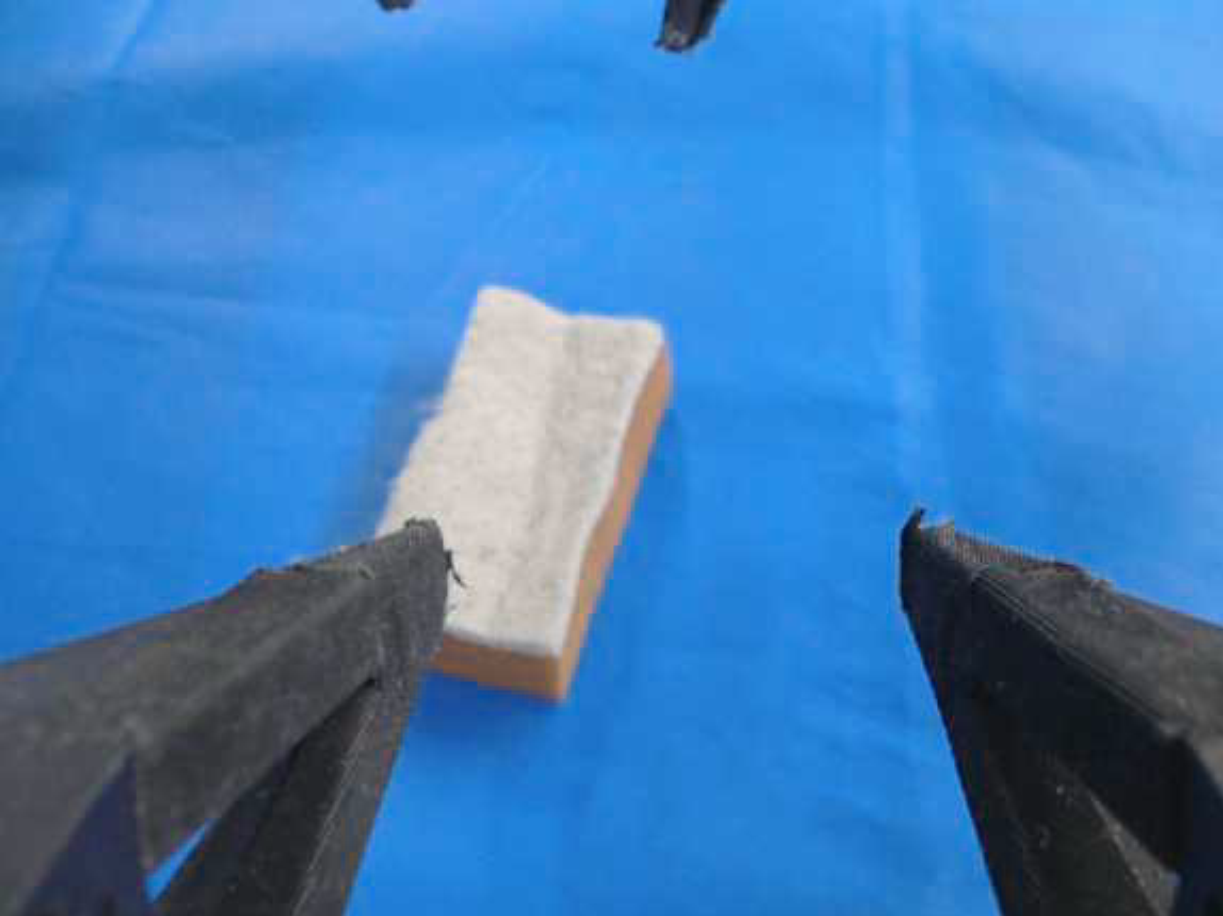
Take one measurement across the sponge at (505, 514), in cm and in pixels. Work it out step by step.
Physical size: about 10.5 cm
Edge pixels: (450, 674), (574, 316)
Size in the image = sqrt((574 - 450)^2 + (674 - 316)^2) = 379 px
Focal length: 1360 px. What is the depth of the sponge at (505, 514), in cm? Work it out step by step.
Distance = focal length * physical size / size in the image = 1360 * 10.5 / 379 = 37.7 cm
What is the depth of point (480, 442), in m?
0.348
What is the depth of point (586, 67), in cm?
48.1
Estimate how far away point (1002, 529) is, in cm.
37.9
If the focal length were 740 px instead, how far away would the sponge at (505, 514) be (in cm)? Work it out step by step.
Distance = focal length * physical size / size in the image = 740 * 10.5 / 379 = 20.5 cm
